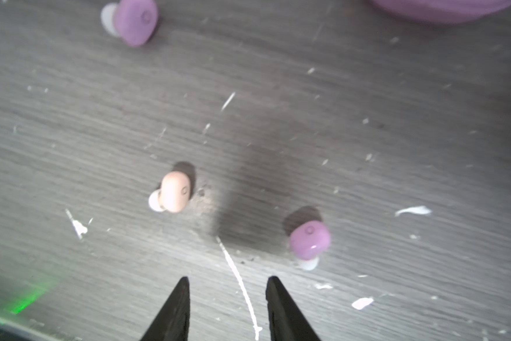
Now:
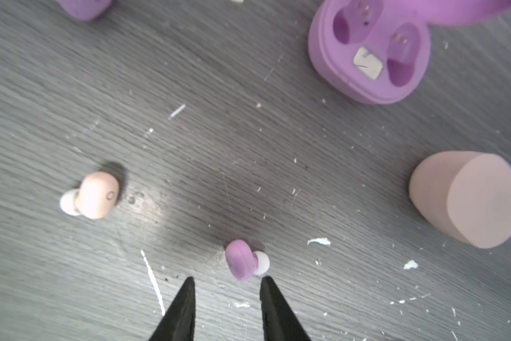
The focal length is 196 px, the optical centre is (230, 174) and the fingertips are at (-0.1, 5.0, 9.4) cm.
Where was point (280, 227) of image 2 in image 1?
[357, 200]
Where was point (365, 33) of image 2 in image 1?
out of view
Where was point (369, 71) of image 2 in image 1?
out of view
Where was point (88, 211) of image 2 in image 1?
[170, 207]
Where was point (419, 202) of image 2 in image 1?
out of view
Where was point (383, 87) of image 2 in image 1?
out of view
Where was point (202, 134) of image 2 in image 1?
[256, 117]
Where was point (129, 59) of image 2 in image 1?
[180, 65]
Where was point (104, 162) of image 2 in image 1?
[175, 163]
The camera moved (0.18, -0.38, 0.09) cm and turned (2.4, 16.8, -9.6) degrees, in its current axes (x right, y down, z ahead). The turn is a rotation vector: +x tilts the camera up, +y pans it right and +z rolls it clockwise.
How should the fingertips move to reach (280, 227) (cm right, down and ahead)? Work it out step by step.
In image 1: (357, 200)
Lens distortion: small
Without the rotation = (357, 200) rotated by (-2.4, -16.8, 9.6) degrees = (282, 219)
Disparity in y = 219 - 227 = -8 px, too small to triangulate
Depth by eye ≈ 12.0 cm
Right of the camera ≈ 3.1 cm
Down from the camera ≈ 3.0 cm
Offset = (right, down, depth) - fingertips = (3.1, 3.0, 12.0) - (-0.1, 5.0, 9.4) = (3.2, -2.0, 2.6) cm
Is that point where the fingertips would close? no
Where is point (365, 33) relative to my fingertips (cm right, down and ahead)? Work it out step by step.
In image 1: out of view, so can't triangulate
Depth by eye ≈ 8.8 cm
Right of the camera ≈ 6.1 cm
Down from the camera ≈ -6.0 cm
Offset = (right, down, depth) - fingertips = (6.1, -6.0, 8.8) - (-0.1, 5.0, 9.4) = (6.2, -11.0, -0.6) cm
Is that point where the fingertips would close? no
